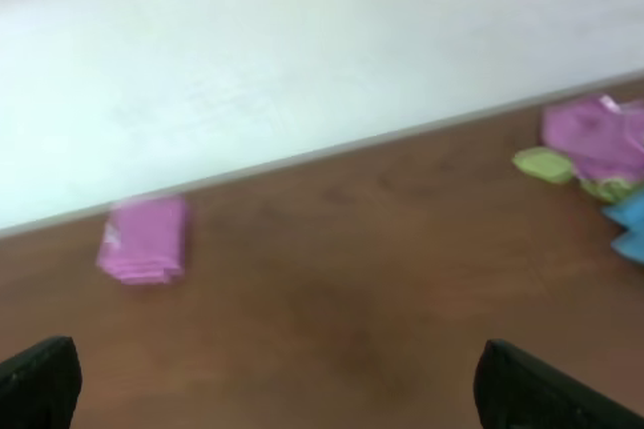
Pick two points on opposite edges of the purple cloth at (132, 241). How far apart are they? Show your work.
Actual size: about 12.2 cm
Opposite edges: (103, 241), (182, 241)
Size in the image = 182 - 103 = 79 px
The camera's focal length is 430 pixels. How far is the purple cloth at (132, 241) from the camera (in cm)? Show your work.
Depth = focal length * actual size / size in the image = 430 * 12.2 / 79 = 66.4 cm
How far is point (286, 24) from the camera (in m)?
0.639
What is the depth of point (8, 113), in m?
0.660
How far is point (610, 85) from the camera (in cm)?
81.0
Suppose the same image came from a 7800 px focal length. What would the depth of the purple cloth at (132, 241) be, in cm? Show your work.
Depth = focal length * actual size / size in the image = 7800 * 12.2 / 79 = 1204.6 cm
